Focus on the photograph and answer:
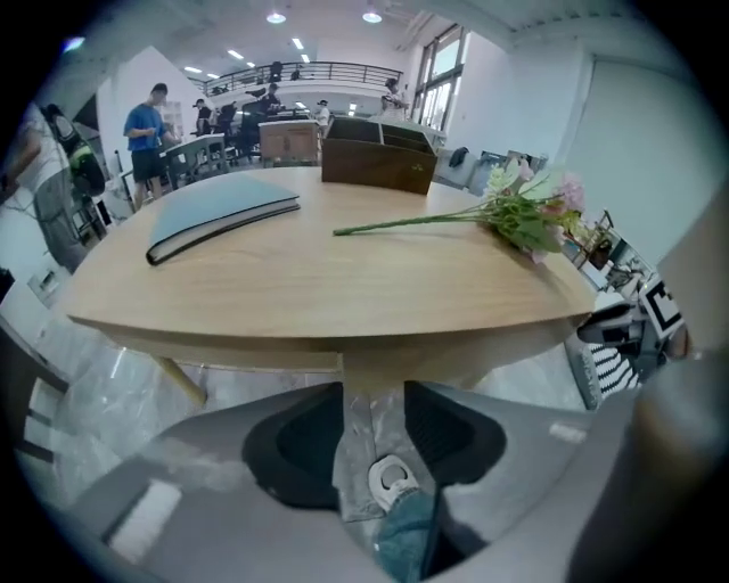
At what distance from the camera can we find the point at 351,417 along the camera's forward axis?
395mm

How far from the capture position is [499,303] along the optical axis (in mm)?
101

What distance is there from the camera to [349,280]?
94mm

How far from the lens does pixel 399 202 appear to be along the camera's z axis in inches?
8.63

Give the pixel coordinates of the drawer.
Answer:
[252,356]

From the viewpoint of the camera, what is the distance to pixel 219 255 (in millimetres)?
96

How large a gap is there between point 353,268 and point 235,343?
74mm

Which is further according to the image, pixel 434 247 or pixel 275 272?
pixel 434 247

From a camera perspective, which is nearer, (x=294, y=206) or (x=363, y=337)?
(x=363, y=337)

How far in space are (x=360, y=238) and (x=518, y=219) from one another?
18.2 centimetres

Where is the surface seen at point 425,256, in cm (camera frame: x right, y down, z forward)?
(4.2, -3.0, 12.4)

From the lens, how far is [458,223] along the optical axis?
0.645ft

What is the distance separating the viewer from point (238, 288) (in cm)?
8.0

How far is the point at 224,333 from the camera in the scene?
0.062 meters

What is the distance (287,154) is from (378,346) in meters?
2.253

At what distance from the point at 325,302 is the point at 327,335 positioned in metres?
0.018

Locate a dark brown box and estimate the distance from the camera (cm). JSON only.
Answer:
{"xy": [378, 158], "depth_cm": 23.4}

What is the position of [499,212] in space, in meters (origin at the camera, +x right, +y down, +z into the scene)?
(0.158, -0.103, 0.168)

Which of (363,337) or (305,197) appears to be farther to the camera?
(305,197)
